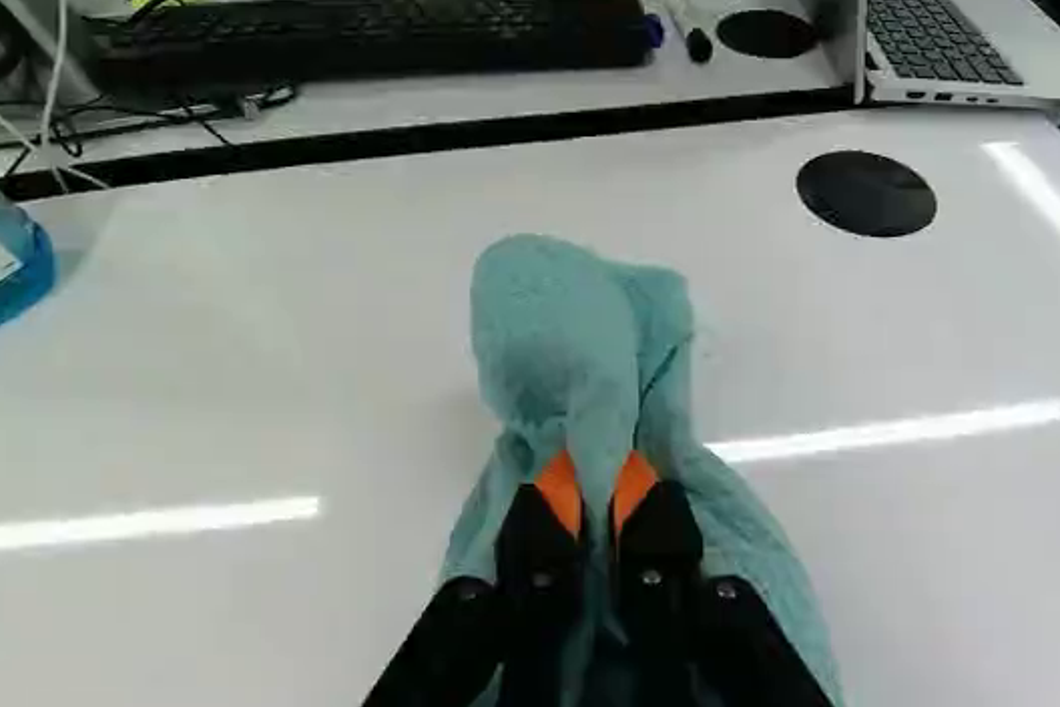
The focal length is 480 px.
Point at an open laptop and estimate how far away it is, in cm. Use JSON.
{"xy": [936, 19], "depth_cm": 41.9}
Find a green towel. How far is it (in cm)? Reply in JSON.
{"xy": [585, 320], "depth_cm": 15.8}
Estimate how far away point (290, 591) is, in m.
0.190
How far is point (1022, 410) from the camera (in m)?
0.233
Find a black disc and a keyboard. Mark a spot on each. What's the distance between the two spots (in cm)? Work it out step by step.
Black disc: at (866, 193), depth ≈ 31.9 cm
Keyboard: at (374, 49), depth ≈ 37.4 cm
Offset in the image plane ≈ 38.0 cm
Depth offset = 37.4 - 31.9 = 5.5 cm
Distance = √(offset in the image plane² + depth offset²) = √(38.0² + 5.5²) = 38.4 cm
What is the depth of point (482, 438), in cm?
22.6
